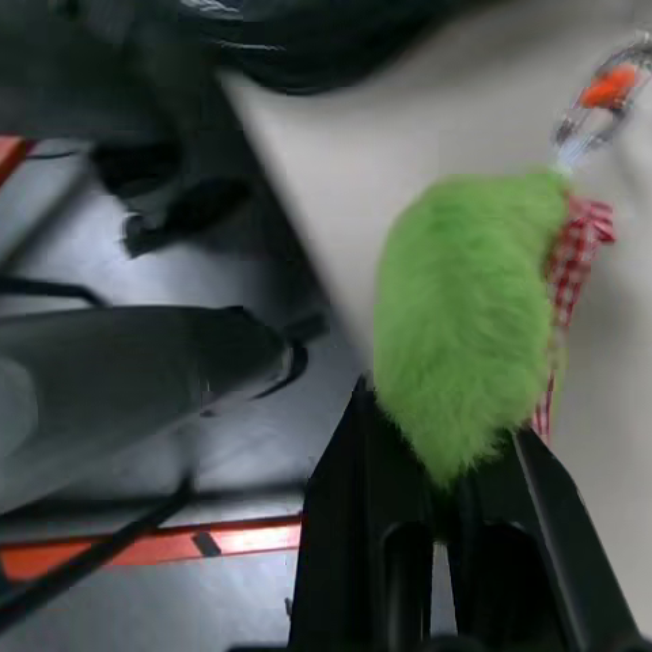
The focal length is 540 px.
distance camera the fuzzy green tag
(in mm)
approximately 69mm
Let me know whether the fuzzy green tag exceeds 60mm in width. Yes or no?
no
